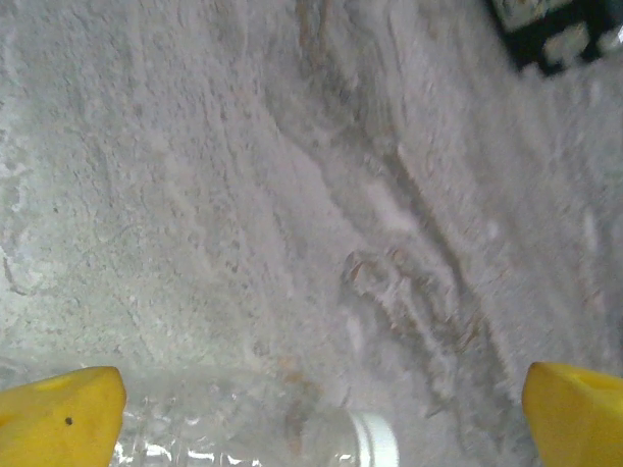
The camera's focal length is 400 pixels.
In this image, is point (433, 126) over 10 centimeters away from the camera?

yes

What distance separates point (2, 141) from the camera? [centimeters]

13.0

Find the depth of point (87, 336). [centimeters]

13.8

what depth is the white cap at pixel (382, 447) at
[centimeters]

14.7

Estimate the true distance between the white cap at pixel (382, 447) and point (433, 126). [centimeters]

16.4

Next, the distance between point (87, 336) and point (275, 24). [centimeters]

14.9

